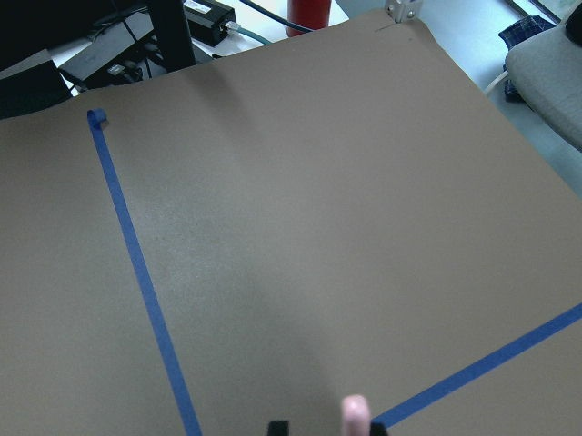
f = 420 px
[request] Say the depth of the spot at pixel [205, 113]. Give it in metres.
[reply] roughly 0.440 m
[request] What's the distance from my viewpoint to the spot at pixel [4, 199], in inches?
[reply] roughly 15.1 in
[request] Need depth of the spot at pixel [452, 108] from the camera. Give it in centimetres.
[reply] roughly 45.2 cm
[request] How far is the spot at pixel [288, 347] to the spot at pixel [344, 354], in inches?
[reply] roughly 1.7 in
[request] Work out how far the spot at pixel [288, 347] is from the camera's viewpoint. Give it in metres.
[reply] roughly 0.328 m
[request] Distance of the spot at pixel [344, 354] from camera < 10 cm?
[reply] no
